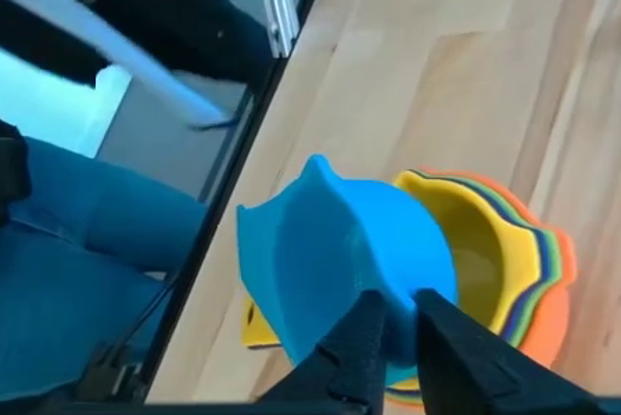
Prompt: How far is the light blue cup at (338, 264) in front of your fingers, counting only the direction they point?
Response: 0.4 inches

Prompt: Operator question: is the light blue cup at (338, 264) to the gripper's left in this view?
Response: yes

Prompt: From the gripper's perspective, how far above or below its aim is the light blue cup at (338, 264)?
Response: 0.3 inches up

